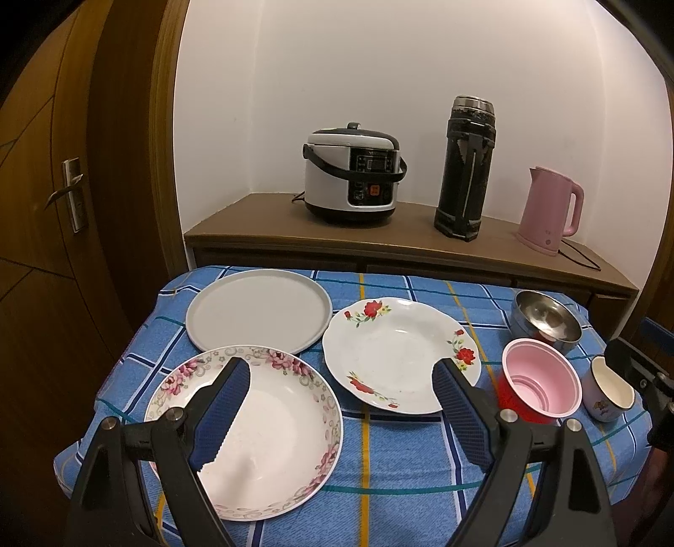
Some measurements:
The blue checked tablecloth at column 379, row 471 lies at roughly 0.173 m from the camera.
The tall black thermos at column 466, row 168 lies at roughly 0.446 m from the camera.
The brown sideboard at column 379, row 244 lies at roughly 0.465 m from the camera.
